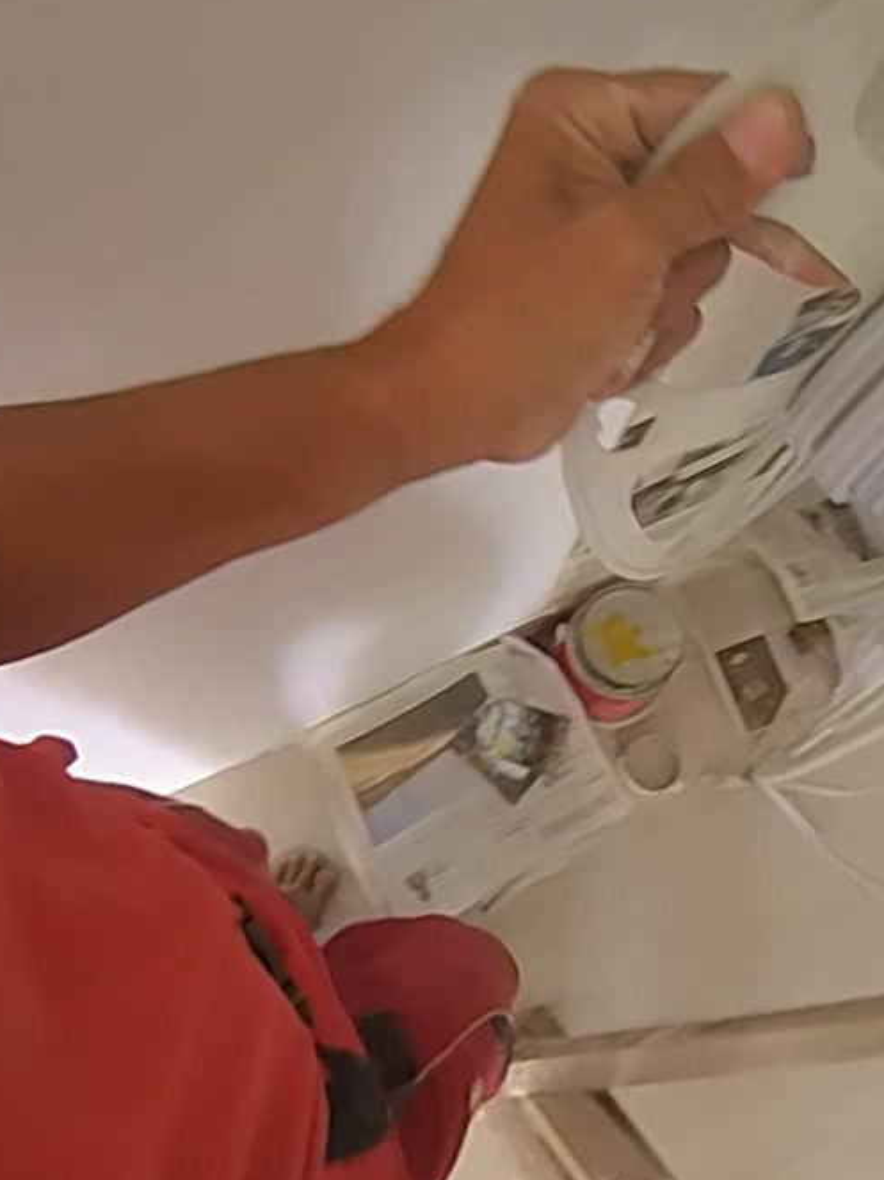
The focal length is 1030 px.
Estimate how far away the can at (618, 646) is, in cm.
136.5
